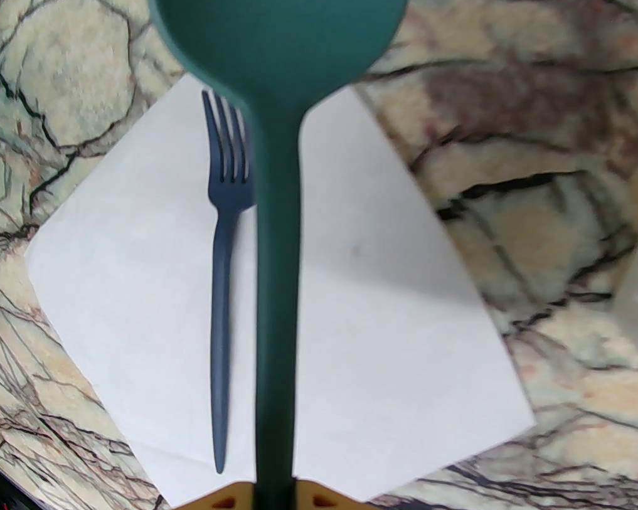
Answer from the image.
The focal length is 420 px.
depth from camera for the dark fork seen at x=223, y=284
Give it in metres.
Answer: Roughly 0.164 m
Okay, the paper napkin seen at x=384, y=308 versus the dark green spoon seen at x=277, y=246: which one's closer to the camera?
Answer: The dark green spoon
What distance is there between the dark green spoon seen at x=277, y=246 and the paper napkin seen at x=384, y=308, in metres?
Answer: Roughly 0.093 m
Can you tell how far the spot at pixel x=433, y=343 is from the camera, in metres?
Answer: Roughly 0.149 m
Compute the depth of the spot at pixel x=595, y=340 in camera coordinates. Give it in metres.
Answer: Roughly 0.131 m
